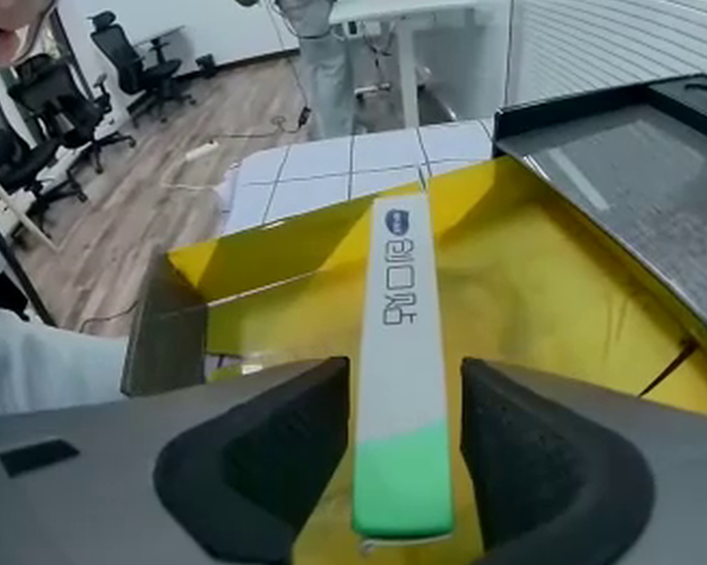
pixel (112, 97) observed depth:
99.0 inches.
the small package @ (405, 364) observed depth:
3.4 inches.
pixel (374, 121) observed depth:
73.8 inches.
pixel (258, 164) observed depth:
11.9 inches.
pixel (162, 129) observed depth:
95.7 inches.
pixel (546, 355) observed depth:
5.6 inches.
